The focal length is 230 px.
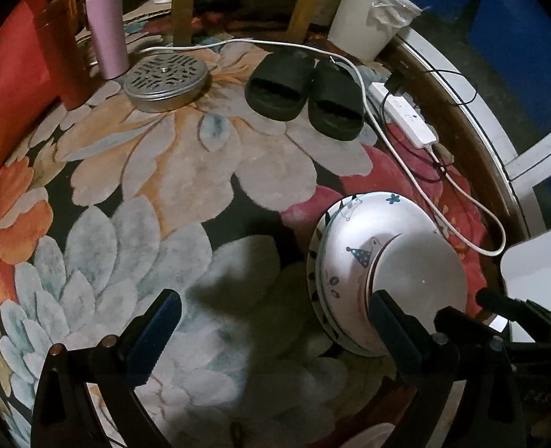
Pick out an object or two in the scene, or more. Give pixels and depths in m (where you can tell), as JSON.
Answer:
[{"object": "pink tumbler", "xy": [106, 28]}, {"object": "white bucket", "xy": [368, 20]}, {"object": "plain bowl", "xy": [420, 273], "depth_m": 0.175}, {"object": "round metal perforated lid", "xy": [167, 78], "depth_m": 0.264}]

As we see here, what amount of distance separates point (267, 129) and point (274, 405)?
1.161ft

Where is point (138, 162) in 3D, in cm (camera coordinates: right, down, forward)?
(-17.6, -7.9, 24.9)

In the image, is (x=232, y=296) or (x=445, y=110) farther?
(x=445, y=110)

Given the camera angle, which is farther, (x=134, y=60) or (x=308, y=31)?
(x=308, y=31)

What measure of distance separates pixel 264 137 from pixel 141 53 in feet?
1.186

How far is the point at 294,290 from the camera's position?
242 mm

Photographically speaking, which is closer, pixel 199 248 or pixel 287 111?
pixel 199 248

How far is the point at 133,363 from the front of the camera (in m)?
0.061

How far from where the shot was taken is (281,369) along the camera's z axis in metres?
0.207

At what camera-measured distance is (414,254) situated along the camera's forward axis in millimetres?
177

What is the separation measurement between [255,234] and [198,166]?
0.364 feet

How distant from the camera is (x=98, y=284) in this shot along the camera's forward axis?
7.49 inches

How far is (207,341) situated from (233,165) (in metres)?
0.207

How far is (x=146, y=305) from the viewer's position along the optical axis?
0.199 m

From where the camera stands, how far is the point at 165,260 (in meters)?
0.220

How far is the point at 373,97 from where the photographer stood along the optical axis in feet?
1.378

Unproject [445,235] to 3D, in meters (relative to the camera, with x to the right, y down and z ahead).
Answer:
(0.309, 0.021, 0.333)
